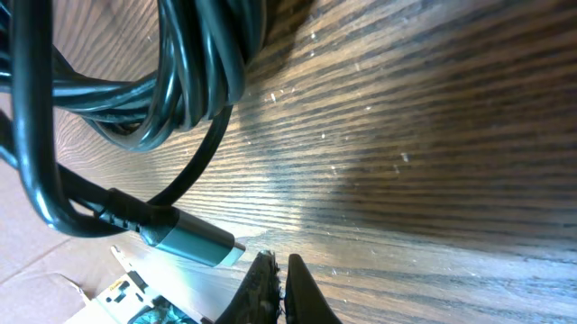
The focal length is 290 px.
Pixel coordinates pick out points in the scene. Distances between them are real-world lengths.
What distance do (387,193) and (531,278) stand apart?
0.117 ft

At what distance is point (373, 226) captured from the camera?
3.45 inches

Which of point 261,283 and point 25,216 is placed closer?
point 261,283

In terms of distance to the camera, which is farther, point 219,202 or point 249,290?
point 219,202

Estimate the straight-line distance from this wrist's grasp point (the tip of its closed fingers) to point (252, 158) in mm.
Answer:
40

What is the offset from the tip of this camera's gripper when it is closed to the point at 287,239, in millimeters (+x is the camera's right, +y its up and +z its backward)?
(1, 0, -32)

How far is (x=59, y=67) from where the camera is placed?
92 mm

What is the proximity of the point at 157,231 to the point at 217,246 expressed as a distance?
0.74 inches

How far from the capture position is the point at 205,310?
0.377m

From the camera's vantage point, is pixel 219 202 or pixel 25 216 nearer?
pixel 219 202

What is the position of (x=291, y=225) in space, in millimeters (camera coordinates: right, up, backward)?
(2, -26, -118)

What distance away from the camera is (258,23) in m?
0.061

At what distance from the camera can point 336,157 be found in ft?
0.267

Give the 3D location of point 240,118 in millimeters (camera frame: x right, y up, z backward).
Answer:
(-16, 14, -100)

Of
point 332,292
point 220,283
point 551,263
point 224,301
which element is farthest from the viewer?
point 224,301

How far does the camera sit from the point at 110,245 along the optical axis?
0.721 meters

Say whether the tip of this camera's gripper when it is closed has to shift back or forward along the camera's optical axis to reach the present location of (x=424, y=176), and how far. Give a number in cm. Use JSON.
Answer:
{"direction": "back", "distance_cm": 2.7}

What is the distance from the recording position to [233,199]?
13.9 centimetres

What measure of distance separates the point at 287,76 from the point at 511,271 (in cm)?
7.1

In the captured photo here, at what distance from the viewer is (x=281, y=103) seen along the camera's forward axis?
0.083m

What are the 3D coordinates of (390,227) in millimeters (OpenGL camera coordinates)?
(30, -19, -83)

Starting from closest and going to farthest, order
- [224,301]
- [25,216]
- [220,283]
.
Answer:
[220,283] → [224,301] → [25,216]

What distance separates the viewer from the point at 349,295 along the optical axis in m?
0.120

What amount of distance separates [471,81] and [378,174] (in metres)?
0.031

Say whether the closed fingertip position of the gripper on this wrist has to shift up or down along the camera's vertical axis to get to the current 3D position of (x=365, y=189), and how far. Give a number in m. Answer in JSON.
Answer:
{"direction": "up", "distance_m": 0.027}

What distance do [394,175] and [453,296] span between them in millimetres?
42

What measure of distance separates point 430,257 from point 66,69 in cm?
12.6
